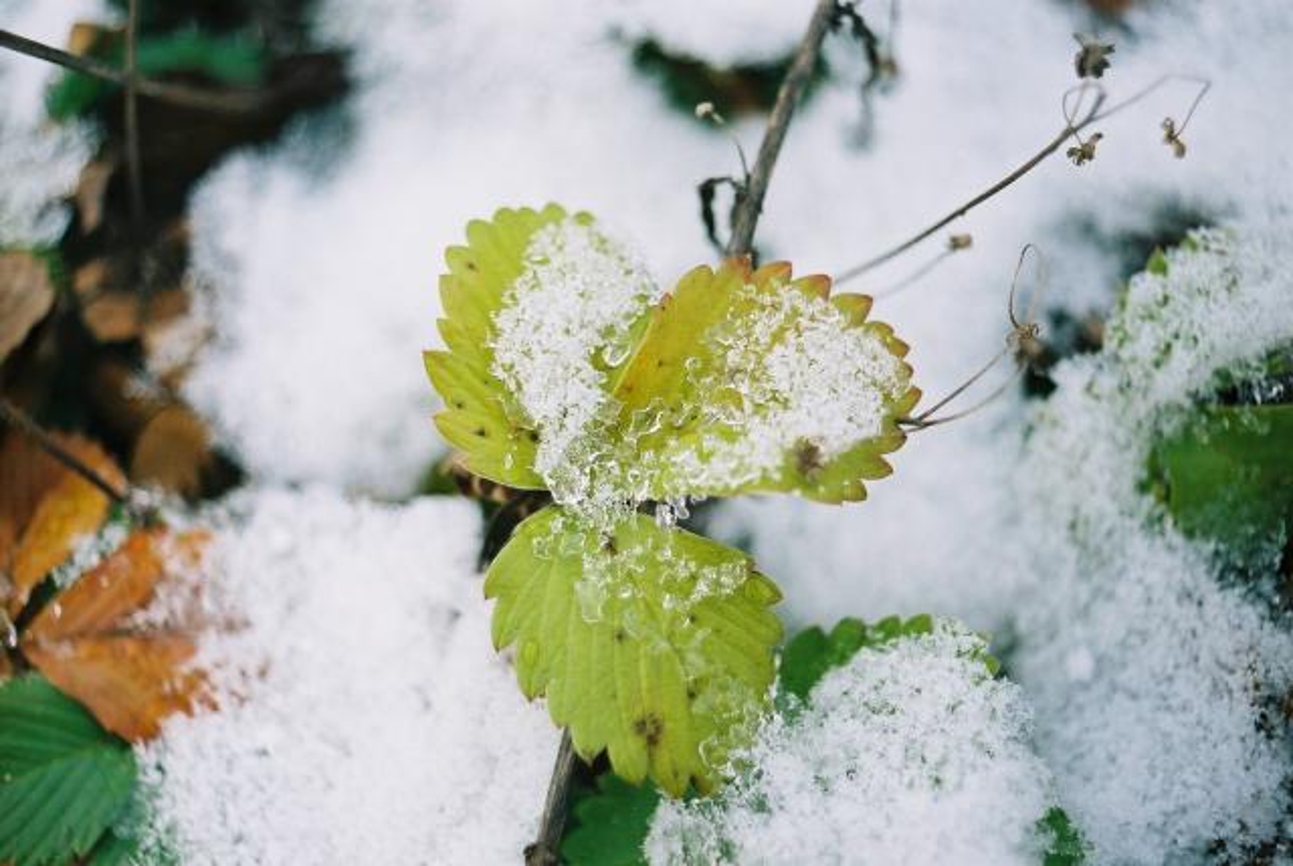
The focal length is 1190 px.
**Question:** Depth to the small green plant at [641, 449], please. [inches]
**Answer:** 4.8 inches

**Question:** Estimate, in the real 3D scene, the distance from the dead leaf on snow at [128, 634] to the yellow-green leaf at [764, 386]. [inches]
**Answer:** 3.2 inches

**Question:** Between the point at [279, 394] and the small green plant at [641, 449], how far is it in inches?
**Answer:** 2.2 inches

**Question:** I want to know how far the dead leaf on snow at [128, 634] is from the camera. [inches]
**Answer:** 5.5 inches

